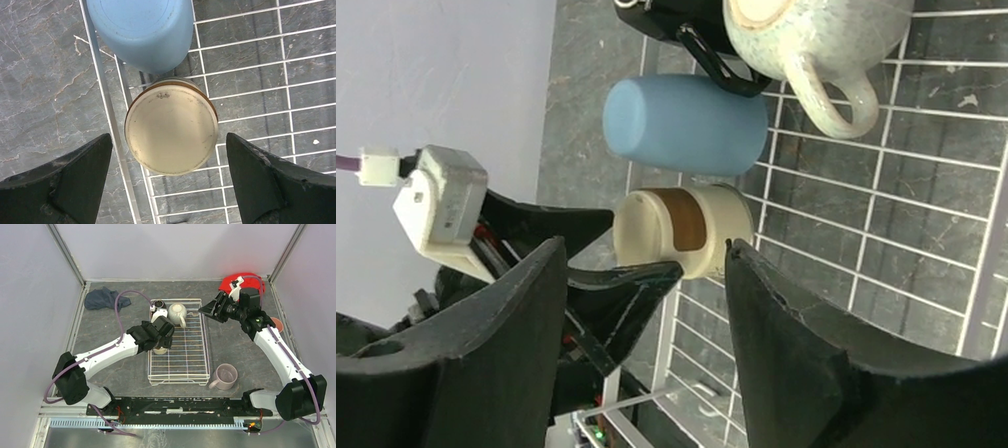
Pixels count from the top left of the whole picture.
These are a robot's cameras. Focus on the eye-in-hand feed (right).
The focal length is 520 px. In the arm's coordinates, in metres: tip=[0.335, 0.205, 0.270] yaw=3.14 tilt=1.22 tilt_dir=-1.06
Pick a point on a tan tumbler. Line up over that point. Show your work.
Tan tumbler: pixel (684, 227)
Going straight down, the gripper lands at: (995, 243)
Offset right in the picture ≈ -0.152 m
Offset up in the picture ≈ 0.011 m
Picture right, in the arm's axes = (cos(yaw), sin(yaw)) = (cos(3.14), sin(3.14)) = (-1.000, 0.002)
Picture up, in the arm's axes = (-sin(yaw), cos(yaw)) = (-0.002, -1.000)
Move = offset right · picture right + offset up · picture up = -0.152 · (-1.000, 0.002) + 0.011 · (-0.002, -1.000) = (0.152, -0.011) m
New position = tip + move = (0.335, 0.205) + (0.152, -0.011) = (0.487, 0.194) m
Length of the move = √(0.152² + (-0.011)²) = 0.152 m
Lined up before moving (within 0.02 m)? 0.152 ≥ 0.02, so no
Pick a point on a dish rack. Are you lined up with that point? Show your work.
Dish rack: pixel (1002, 196)
Going straight down, the gripper lands at: (995, 243)
Offset right in the picture ≈ 0.042 m
Offset up in the picture ≈ 0.021 m
Picture right, in the arm's axes = (cos(yaw), sin(yaw)) = (cos(3.14), sin(3.14)) = (-1.000, 0.002)
Picture up, in the arm's axes = (-sin(yaw), cos(yaw)) = (-0.002, -1.000)
Move = offset right · picture right + offset up · picture up = 0.042 · (-1.000, 0.002) + 0.021 · (-0.002, -1.000) = (-0.042, -0.021) m
New position = tip + move = (0.335, 0.205) + (-0.042, -0.021) = (0.293, 0.184) m
Length of the move = √((-0.042)² + (-0.021)²) = 0.047 m
Lined up (within 0.02 m)? 0.047 ≥ 0.02, so no
